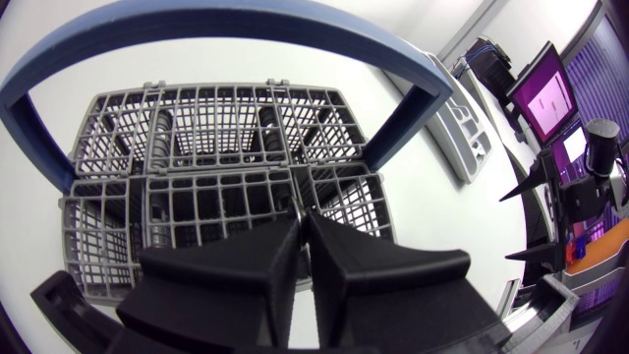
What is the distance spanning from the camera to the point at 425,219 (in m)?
0.312

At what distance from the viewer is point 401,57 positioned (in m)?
0.067

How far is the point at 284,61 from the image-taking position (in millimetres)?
378

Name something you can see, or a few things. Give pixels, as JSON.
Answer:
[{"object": "organizer", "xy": [462, 128]}]

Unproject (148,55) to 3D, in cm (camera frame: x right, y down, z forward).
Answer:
(-27.5, -18.5, 28.9)

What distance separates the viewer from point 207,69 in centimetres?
31.3

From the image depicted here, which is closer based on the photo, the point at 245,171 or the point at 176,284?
the point at 176,284

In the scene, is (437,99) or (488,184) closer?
(437,99)

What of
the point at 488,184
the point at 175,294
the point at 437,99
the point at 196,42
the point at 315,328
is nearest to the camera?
the point at 175,294

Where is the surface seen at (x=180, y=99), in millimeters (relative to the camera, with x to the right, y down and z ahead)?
(-94, -46, 145)

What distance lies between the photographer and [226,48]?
35.0 centimetres

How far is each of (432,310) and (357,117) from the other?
35.6 cm

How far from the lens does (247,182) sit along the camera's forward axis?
0.130 metres

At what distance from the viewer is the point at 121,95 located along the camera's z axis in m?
0.122

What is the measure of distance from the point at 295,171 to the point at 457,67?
4.804 ft

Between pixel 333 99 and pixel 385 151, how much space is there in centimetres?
7.9

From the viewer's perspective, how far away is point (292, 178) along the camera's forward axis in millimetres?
145

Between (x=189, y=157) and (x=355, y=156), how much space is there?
11.2 centimetres
